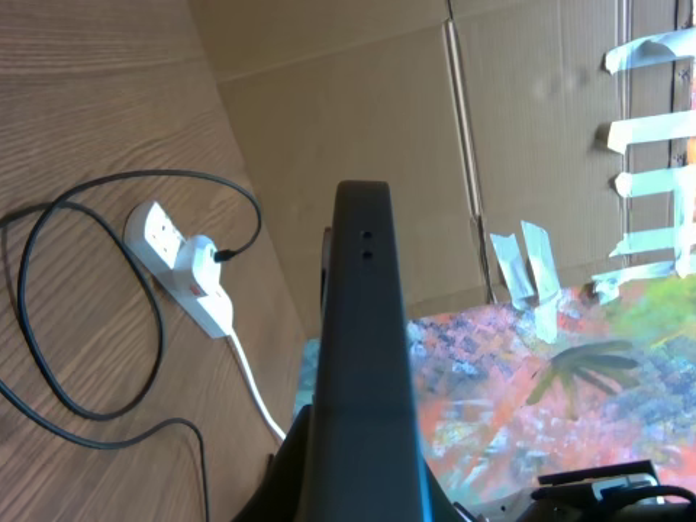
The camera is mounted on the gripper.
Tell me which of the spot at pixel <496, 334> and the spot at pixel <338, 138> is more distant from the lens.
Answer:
Probably the spot at pixel <496, 334>.
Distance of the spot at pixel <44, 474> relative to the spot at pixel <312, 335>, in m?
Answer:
Somewhere around 0.807 m.
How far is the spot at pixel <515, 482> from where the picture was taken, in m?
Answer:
Estimated at 1.347 m.
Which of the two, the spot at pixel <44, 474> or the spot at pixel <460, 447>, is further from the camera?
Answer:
It would be the spot at pixel <460, 447>.
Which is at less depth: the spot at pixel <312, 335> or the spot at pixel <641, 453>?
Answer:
The spot at pixel <312, 335>, I think.
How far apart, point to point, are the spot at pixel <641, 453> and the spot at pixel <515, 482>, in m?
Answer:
The distance is about 0.357 m.
